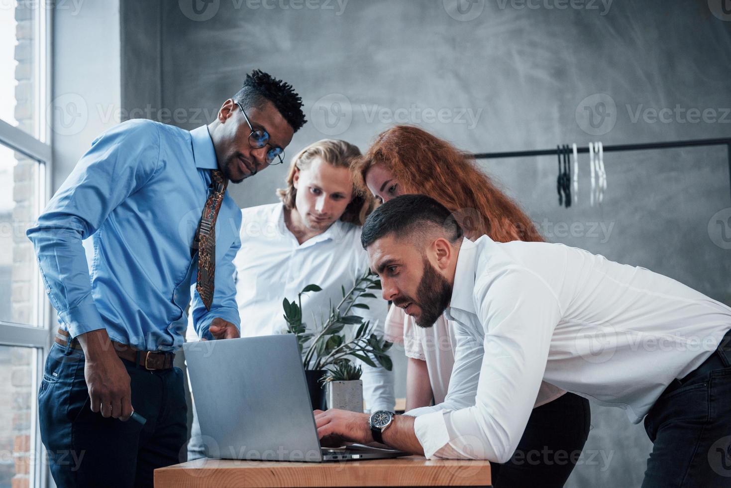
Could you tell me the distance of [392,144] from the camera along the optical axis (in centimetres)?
213

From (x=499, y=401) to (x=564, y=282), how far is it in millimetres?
306

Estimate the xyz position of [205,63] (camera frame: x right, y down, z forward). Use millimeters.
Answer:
(-936, -1054, 4047)

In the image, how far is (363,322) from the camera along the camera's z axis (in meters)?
2.23

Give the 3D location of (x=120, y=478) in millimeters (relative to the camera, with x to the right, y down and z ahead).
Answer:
(-547, 522, 1543)

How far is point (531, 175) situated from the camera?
3926mm

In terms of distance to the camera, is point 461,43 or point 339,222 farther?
point 461,43

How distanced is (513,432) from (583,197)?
288cm

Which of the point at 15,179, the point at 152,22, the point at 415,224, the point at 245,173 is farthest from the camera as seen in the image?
the point at 152,22

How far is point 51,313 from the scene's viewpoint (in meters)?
2.93

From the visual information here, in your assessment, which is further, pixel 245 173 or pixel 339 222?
pixel 339 222

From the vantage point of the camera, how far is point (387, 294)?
4.93ft

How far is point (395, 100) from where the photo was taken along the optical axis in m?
4.01

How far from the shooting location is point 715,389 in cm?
133

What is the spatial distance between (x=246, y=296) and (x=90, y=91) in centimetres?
117

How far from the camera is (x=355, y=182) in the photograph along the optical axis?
2480mm

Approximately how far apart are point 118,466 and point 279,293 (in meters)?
1.37

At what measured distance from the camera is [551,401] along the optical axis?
73.0 inches

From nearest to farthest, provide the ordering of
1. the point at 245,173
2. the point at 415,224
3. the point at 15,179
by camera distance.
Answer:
the point at 415,224
the point at 245,173
the point at 15,179

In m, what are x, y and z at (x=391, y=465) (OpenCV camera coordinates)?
(0.04, 0.36, 1.11)

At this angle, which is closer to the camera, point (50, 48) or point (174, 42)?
point (50, 48)

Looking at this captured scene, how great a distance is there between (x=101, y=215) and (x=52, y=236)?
14cm

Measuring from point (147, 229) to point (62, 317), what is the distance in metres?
0.33
